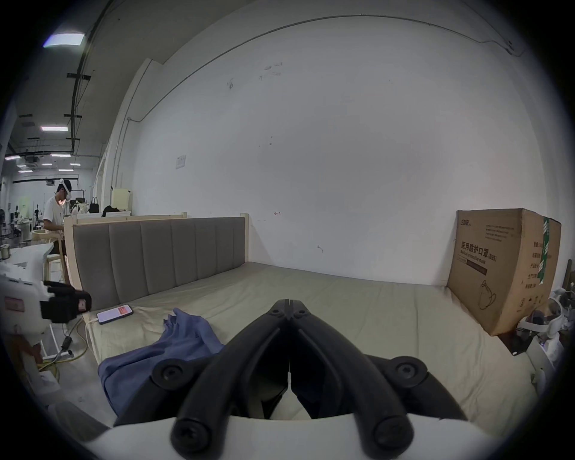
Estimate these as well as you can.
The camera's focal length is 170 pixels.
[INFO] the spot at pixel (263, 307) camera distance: 659mm
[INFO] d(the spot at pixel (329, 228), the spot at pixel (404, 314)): 692mm
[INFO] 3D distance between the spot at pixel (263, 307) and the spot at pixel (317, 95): 1442mm
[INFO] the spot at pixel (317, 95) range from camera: 1026mm
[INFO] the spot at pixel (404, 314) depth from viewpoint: 553mm
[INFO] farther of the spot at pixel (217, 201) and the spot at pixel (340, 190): the spot at pixel (217, 201)
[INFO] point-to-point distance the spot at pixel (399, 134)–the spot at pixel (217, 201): 1559mm
